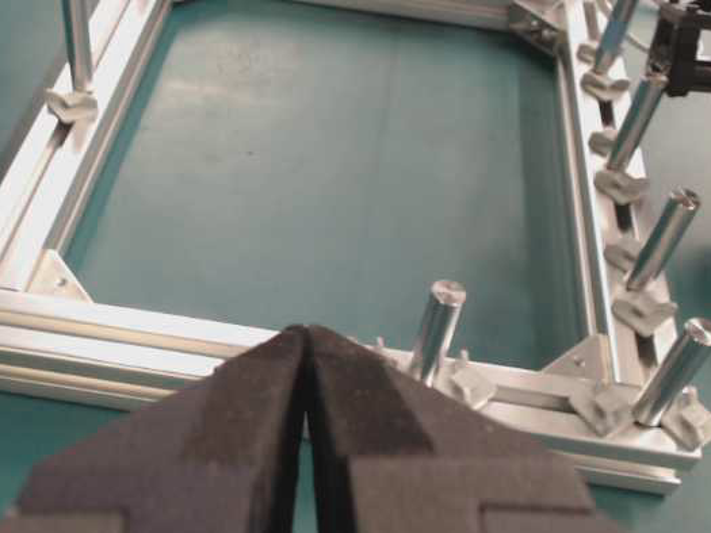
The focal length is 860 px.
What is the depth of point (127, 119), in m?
0.478
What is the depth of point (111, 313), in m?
0.348
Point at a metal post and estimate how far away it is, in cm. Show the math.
Pixel: (700, 337)
Endpoints: (662, 362), (688, 381)
Apparent span = sqrt((688 - 662)**2 + (381 - 362)**2) = 32 px
Physical span ~ 1.2 cm
Distance from the camera = focal length * physical span / apparent span = 860 * 1.2 / 32 = 32.2 cm
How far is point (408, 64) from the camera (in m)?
0.534
